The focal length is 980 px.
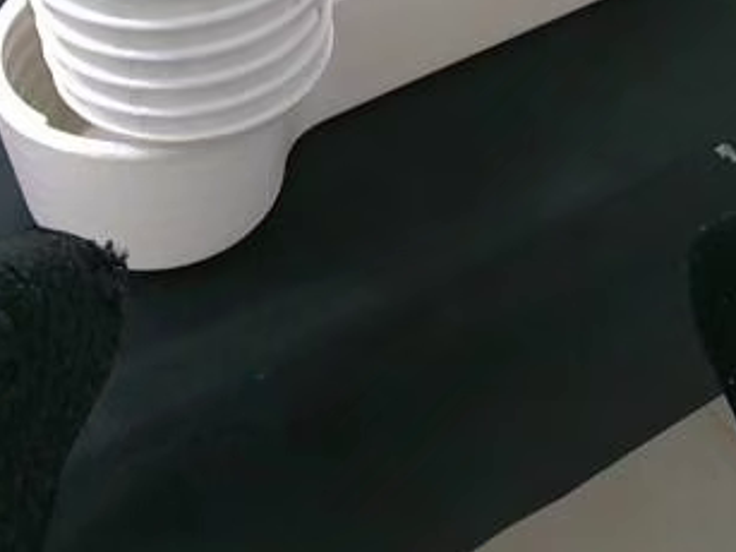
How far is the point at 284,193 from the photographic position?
187 mm

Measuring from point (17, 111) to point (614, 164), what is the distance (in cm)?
11.7

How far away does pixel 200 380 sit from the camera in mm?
163

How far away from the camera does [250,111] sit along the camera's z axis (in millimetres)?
131

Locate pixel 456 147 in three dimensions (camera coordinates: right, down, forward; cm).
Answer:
(1.8, -2.6, 19.6)

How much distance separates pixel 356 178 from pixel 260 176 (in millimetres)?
36

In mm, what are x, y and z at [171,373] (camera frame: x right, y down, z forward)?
(-33, 16, 163)

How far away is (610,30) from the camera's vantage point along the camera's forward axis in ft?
0.712

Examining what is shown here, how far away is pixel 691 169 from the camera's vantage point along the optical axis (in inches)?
7.93

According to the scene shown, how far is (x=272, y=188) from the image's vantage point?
0.169 meters

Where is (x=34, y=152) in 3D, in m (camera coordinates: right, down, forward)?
(-0.050, -0.018, 0.144)

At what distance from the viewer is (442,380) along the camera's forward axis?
0.189 metres

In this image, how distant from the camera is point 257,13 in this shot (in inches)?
4.71

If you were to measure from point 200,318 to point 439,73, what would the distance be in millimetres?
74

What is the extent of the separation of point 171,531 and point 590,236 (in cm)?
9.5

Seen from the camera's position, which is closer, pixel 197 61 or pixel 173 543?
pixel 197 61

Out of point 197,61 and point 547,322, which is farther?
point 547,322

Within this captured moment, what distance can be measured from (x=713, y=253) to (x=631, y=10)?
0.137 meters

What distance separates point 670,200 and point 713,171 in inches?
0.50

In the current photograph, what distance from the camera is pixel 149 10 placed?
0.377 feet
